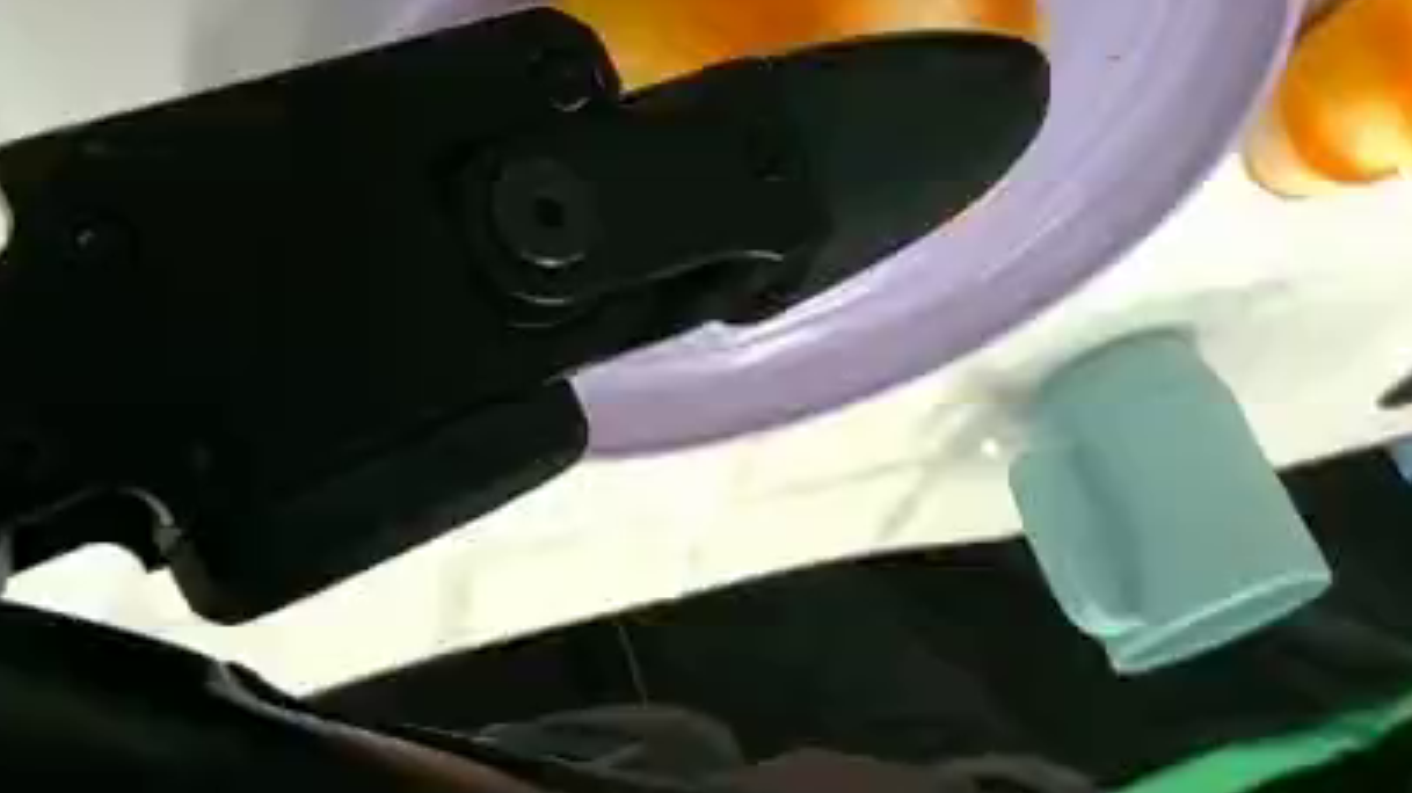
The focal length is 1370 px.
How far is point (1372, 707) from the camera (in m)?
1.019
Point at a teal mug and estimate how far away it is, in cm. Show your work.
Position in the image: (1170, 540)
Endpoints: (1041, 566), (1256, 444)
Span in pixels = √((1256 - 1041)² + (566 - 444)²) = 247 px
Real span ≈ 8.3 cm
Depth = focal length · real span / span in pixels = 1370 · 8.3 / 247 = 46.0 cm
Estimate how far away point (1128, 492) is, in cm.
43.3
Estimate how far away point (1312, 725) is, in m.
1.001
